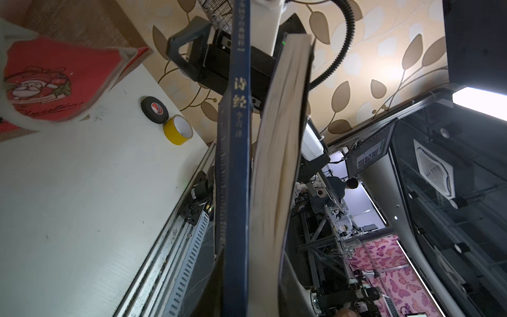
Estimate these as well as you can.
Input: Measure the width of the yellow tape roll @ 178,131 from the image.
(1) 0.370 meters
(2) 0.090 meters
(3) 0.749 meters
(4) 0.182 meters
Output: 2
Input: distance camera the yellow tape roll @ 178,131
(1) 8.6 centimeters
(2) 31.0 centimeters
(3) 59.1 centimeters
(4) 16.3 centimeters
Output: 3
